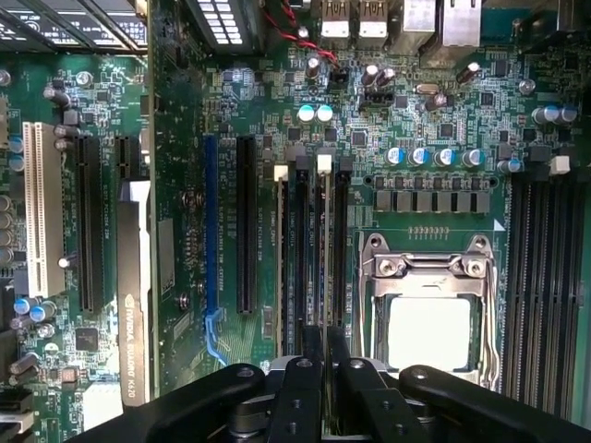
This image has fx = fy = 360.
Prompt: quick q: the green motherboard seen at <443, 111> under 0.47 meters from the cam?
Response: yes

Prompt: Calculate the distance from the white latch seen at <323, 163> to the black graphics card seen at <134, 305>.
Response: 0.101 meters

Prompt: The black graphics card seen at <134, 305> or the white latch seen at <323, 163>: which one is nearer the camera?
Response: the black graphics card

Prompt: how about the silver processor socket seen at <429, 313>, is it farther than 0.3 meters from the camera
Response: no

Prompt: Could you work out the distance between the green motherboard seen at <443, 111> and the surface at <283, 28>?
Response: 0.091 meters

